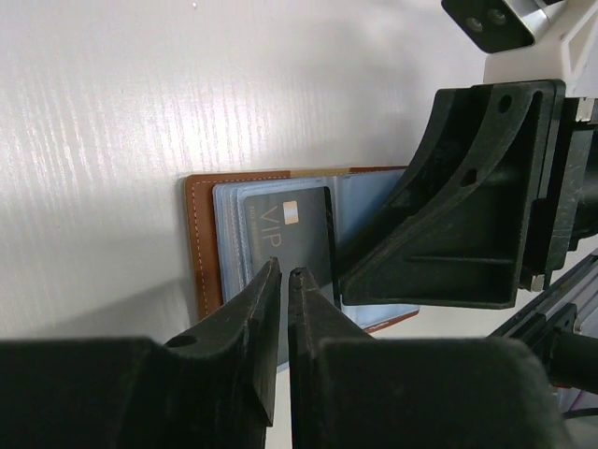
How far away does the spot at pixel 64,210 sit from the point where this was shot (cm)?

13.3 cm.

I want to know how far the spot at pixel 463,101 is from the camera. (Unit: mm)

Estimated at 190 mm.

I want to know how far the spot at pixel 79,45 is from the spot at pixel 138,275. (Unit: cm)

I get 9.0 cm.

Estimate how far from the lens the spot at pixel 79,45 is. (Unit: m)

It's 0.134 m away.

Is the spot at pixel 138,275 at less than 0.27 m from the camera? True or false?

true

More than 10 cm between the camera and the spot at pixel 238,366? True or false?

false

